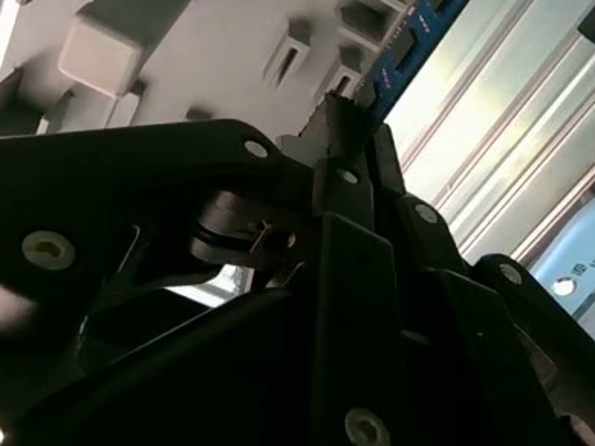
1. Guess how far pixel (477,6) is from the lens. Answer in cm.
35.4cm
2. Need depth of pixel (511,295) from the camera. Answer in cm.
11.8cm
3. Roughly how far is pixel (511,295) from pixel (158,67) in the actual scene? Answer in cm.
31.2cm
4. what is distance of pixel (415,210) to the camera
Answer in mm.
131mm
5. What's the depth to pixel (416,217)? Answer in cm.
12.8cm
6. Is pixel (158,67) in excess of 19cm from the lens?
yes
